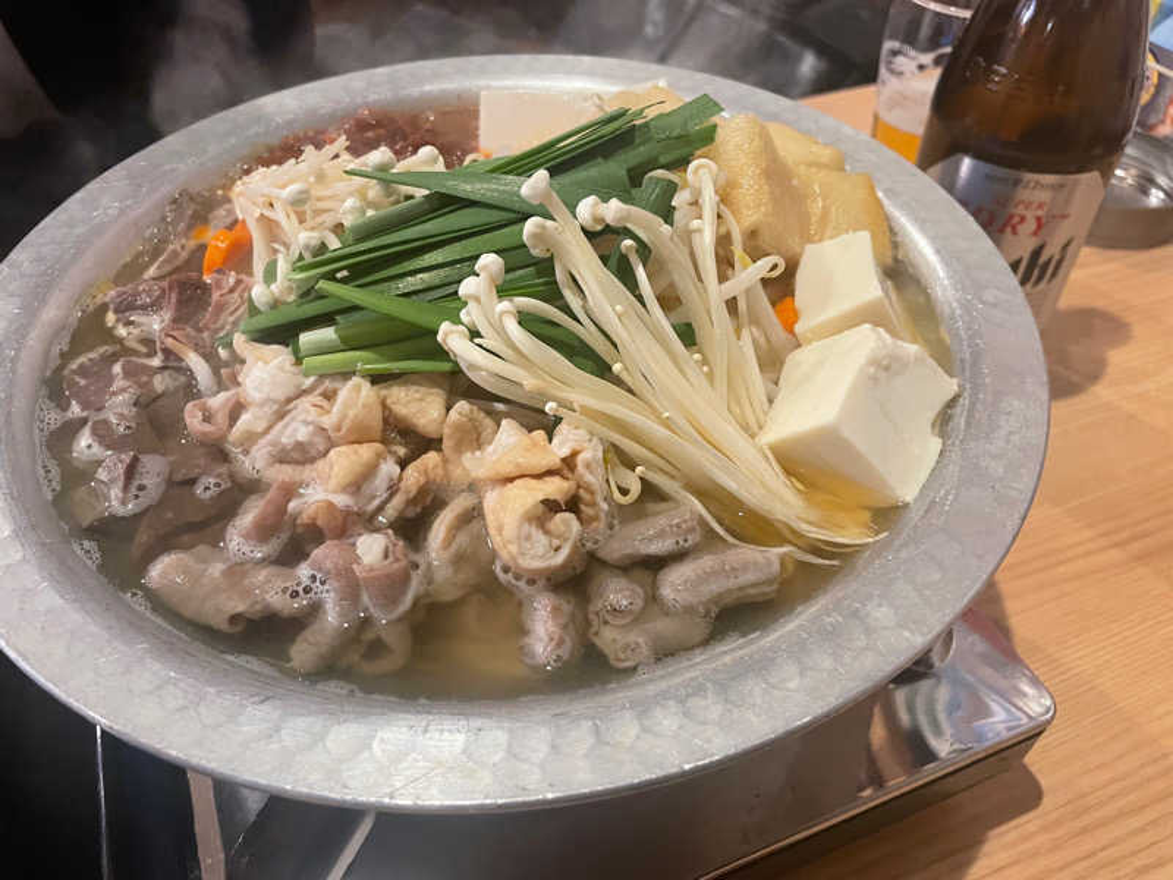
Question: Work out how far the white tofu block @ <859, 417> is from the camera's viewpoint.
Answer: Roughly 286 mm.

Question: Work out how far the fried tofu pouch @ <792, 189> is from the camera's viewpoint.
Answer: Roughly 351 mm.

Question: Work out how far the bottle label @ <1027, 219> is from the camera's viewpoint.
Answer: Roughly 382 mm.

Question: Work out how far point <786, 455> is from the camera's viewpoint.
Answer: Roughly 301 mm.

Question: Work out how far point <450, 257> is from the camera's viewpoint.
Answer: Roughly 315 mm.

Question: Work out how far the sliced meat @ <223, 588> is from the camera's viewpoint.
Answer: Roughly 284 mm.

